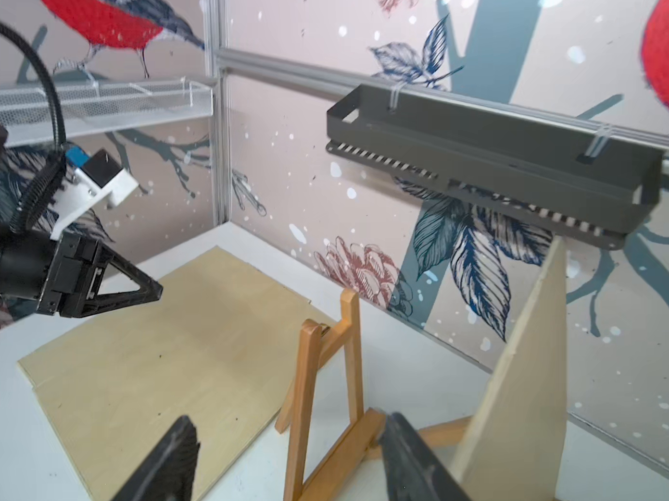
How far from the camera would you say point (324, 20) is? The distance from the camera to point (324, 20) is 61.8 centimeters.
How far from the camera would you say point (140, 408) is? The distance from the camera to point (140, 408) is 46.2 centimeters.
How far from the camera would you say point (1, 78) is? The distance from the camera to point (1, 78) is 44.6 centimeters.
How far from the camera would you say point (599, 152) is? The distance from the camera to point (599, 152) is 45.9 centimeters.
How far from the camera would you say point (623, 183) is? The distance from the camera to point (623, 183) is 46.4 centimeters.
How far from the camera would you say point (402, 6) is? The distance from the camera to point (402, 6) is 55.2 centimeters.
